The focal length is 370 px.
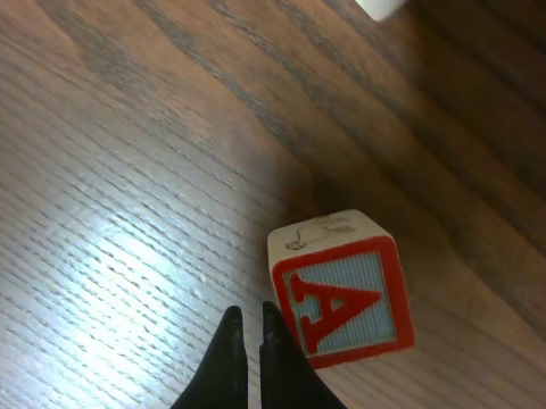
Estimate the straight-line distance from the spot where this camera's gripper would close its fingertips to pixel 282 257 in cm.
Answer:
2.4

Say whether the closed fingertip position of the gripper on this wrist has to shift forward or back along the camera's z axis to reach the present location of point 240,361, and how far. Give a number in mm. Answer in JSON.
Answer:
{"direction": "back", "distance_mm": 25}

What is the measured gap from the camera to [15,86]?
104 millimetres

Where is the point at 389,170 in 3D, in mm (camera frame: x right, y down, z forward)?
(34, -10, 113)

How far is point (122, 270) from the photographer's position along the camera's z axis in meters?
0.116

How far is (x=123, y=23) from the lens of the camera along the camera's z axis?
0.337 feet

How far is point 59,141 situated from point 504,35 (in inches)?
5.22

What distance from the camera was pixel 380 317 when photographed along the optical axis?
90 mm

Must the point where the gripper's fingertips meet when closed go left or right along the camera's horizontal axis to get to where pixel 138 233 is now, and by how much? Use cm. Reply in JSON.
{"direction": "left", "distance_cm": 3.4}

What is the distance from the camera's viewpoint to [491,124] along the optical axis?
111 mm

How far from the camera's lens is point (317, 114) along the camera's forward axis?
10.9 centimetres

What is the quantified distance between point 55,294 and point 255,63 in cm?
9.8

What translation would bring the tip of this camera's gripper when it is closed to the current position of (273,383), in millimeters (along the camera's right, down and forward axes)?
(8, -5, -34)

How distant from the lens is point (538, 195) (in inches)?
4.54

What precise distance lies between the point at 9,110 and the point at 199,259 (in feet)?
0.244

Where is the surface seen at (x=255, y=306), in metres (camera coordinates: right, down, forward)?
(-0.006, 0.033, 0.118)

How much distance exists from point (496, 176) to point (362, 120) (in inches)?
1.70

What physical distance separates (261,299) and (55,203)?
0.236 feet

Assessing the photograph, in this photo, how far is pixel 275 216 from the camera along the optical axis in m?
0.114

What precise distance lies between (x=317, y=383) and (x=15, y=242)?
0.106m

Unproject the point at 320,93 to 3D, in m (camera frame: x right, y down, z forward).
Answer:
(0.013, -0.032, 0.108)

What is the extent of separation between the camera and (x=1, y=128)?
10.6 centimetres

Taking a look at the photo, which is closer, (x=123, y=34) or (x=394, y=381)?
(x=123, y=34)
